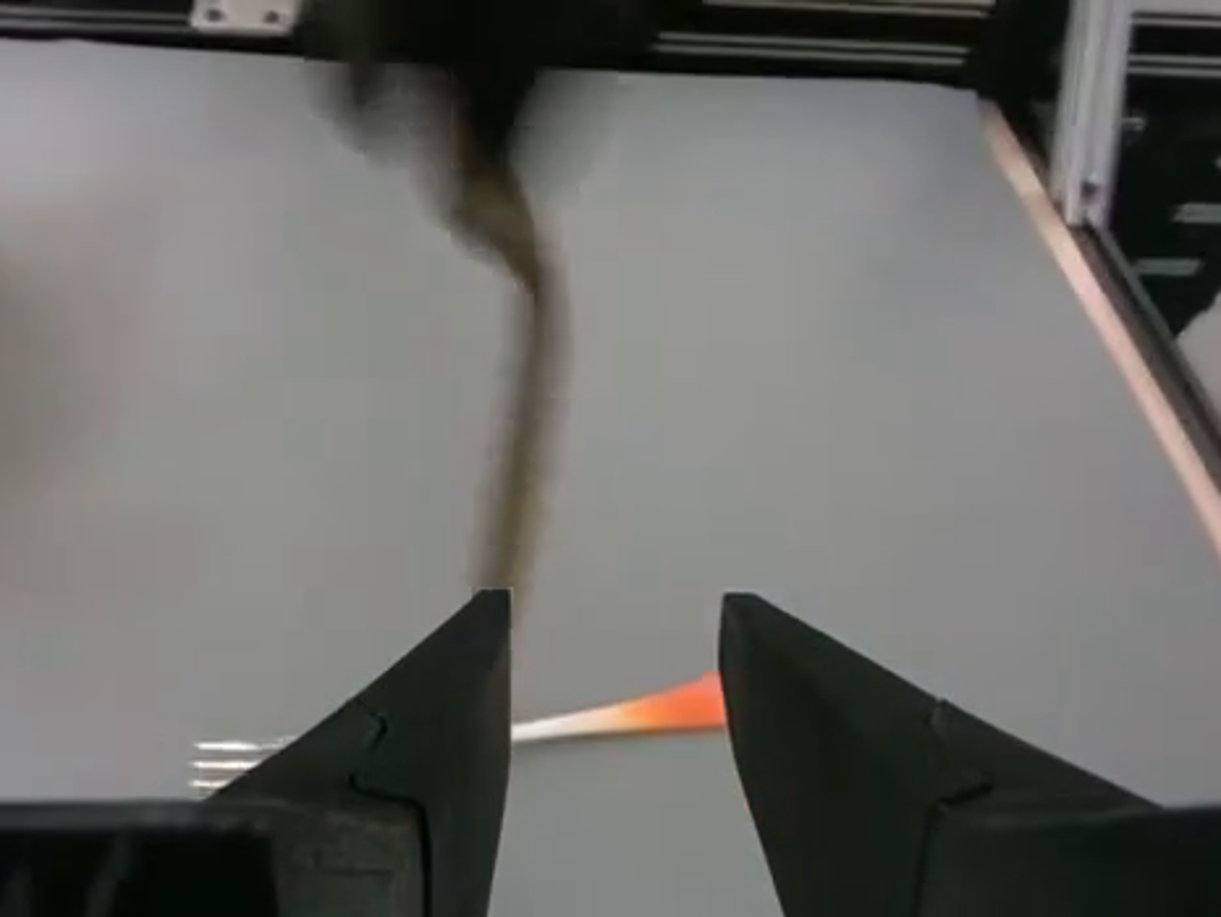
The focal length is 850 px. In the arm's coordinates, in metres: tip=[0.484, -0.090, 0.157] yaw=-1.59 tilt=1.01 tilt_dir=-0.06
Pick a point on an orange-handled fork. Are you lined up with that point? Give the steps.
Orange-handled fork: pixel (619, 708)
Where the gripper would land, going straight down: (542, 891)
Offset right in the picture ≈ 0.023 m
Offset up in the picture ≈ 0.051 m
Picture right, in the arm's axes = (cos(yaw), sin(yaw)) = (cos(-1.59), sin(-1.59)) = (-0.019, -1.000)
Picture up, in the arm's axes = (-sin(yaw), cos(yaw)) = (1.000, -0.019)
Move = offset right · picture right + offset up · picture up = 0.023 · (-0.019, -1.000) + 0.051 · (1.000, -0.019) = (0.051, -0.024) m
New position = tip + move = (0.484, -0.090) + (0.051, -0.024) = (0.535, -0.114) m
Length of the move = √(0.051² + (-0.024)²) = 0.056 m
Lined up (within 0.02 m)? 0.056 ≥ 0.02, so no
